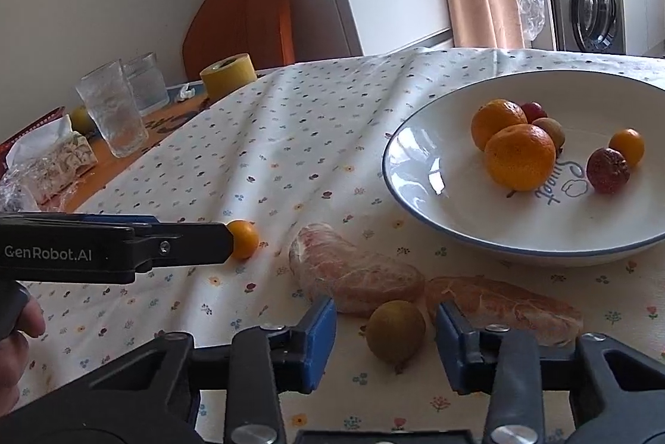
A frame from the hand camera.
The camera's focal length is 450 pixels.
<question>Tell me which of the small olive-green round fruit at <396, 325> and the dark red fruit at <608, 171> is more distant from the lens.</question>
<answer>dark red fruit</answer>
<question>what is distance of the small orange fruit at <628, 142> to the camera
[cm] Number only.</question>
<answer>24.6</answer>
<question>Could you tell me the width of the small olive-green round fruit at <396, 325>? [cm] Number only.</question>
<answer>2.5</answer>
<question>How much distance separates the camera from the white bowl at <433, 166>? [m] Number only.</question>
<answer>0.293</answer>
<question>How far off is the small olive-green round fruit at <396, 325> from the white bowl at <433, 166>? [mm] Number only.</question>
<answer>133</answer>
